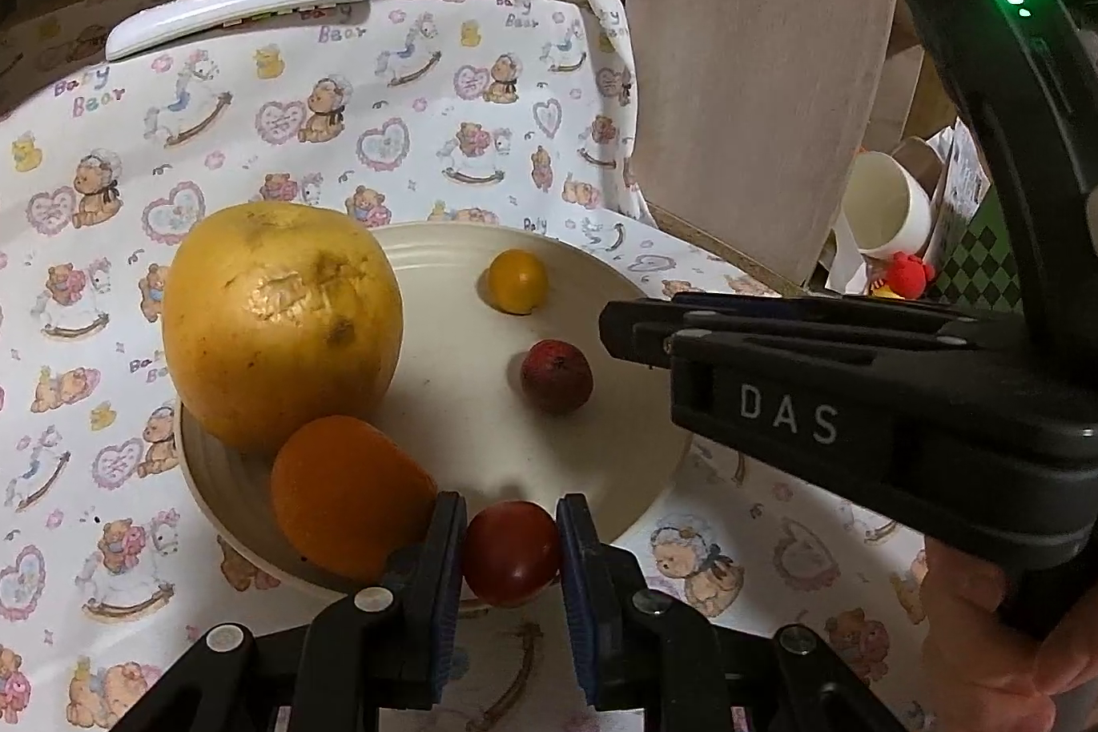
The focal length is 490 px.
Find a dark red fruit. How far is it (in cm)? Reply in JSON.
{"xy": [557, 376], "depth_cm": 17.4}
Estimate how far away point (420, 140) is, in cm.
27.9
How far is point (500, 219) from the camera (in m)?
0.31
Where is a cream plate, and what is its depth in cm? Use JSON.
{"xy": [629, 487], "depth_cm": 15.3}
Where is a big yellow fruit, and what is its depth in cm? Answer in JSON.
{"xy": [280, 323], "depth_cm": 12.1}
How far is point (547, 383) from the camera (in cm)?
17.4
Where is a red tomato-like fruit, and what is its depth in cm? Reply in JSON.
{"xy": [510, 563], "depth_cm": 10.2}
